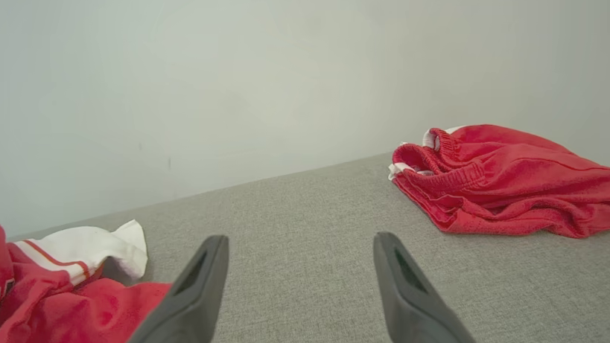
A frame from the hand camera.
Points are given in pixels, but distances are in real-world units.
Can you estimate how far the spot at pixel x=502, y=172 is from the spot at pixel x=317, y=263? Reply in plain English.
Measured in 3D, the distance from the spot at pixel x=317, y=263 to the spot at pixel x=502, y=172 is 0.155 m.
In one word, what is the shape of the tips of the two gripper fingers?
Rounded
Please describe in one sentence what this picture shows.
Two crumpled pieces of red and white clothing lie on a grey fabric-like surface in front of a pale wall, with two dark gripper fingers visible at the bottom.
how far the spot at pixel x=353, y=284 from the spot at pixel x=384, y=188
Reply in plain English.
Going straight from the spot at pixel x=353, y=284 to the spot at pixel x=384, y=188 covers 0.148 m.
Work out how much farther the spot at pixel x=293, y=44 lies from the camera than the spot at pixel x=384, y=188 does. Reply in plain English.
The spot at pixel x=293, y=44 is more remote from the camera than the spot at pixel x=384, y=188 by 0.200 m.
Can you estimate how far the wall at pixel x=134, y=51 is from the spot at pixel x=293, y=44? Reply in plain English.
The spot at pixel x=293, y=44 and the wall at pixel x=134, y=51 are 0.224 m apart.
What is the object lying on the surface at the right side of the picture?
A crumpled red garment
